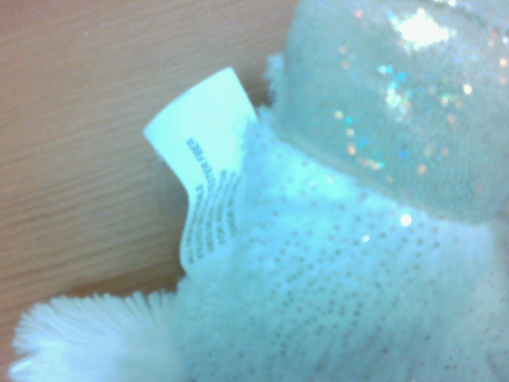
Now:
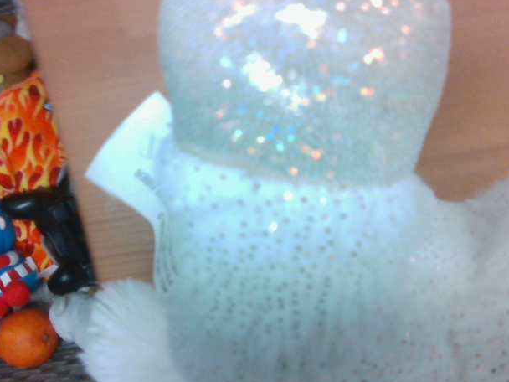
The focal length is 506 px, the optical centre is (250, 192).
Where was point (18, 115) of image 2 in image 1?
out of view
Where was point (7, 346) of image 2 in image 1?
out of view
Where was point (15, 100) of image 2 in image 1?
out of view
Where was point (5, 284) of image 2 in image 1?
out of view
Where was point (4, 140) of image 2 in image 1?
out of view
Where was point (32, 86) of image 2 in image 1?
out of view
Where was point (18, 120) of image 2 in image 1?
out of view
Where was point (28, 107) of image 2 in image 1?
out of view
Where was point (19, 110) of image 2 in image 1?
out of view
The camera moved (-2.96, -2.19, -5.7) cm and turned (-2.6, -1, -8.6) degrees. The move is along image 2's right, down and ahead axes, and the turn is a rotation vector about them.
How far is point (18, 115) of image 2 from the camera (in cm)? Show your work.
Match in image 1: out of view, so can't triangulate
Depth by eye ~ 55.4 cm
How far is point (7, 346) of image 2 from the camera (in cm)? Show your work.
Match in image 1: out of view, so can't triangulate
Depth by eye ~ 63.6 cm
